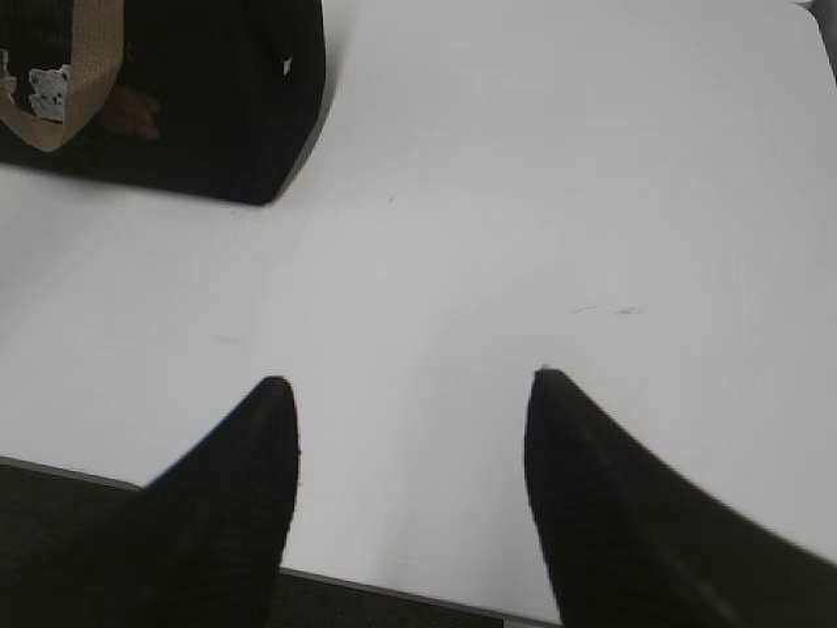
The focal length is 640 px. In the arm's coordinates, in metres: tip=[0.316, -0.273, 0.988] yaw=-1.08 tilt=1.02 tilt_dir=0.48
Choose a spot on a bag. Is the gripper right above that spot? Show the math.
Bag: at (192, 97)
Spot straight below the gripper: (396, 610)
Gap right in the picture ≈ -0.131 m
Gap up in the picture ≈ 0.285 m
Picture right, in the arm's axes = (cos(yaw), sin(yaw)) = (cos(-1.08), sin(-1.08)) = (0.471, -0.882)
Picture up, in the arm's axes = (-sin(yaw), cos(yaw)) = (0.882, 0.471)
Move = gap right × picture right + gap up × picture up = -0.131 × (0.471, -0.882) + 0.285 × (0.882, 0.471) = (0.190, 0.250) m
Target = tip + move = (0.316, -0.273) + (0.190, 0.250) = (0.506, -0.023) m
Distance to move = √(0.190² + 0.250²) = 0.314 m
Lined up (within 0.02 m)? 0.314 ≥ 0.02, so no
